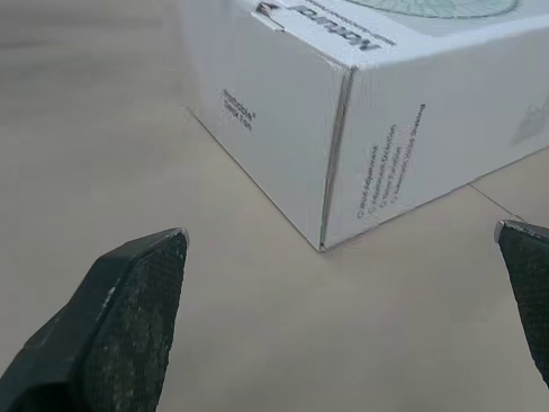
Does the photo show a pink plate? No.
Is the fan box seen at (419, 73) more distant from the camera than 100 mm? Yes.
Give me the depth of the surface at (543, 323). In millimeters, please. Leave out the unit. 79
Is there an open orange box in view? No.
